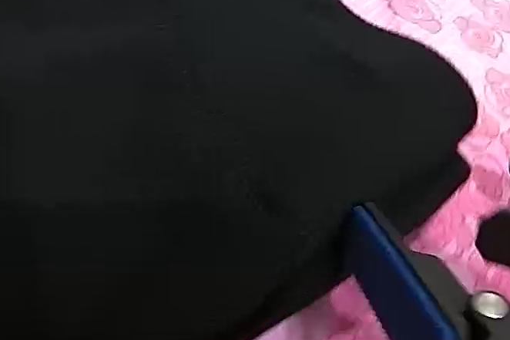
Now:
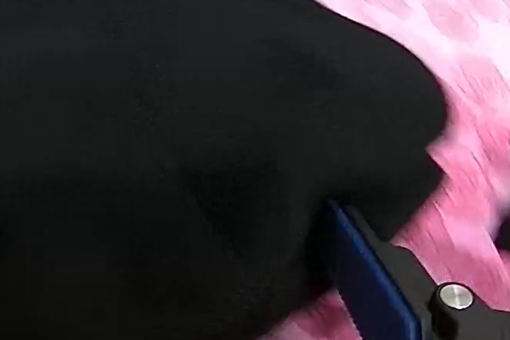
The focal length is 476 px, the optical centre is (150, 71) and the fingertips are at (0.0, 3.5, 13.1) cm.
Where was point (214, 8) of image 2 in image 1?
[264, 14]
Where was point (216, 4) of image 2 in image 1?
[266, 10]
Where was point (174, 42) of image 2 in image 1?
[229, 42]
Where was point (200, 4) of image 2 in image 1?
[252, 10]
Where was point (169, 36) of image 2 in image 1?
[224, 38]
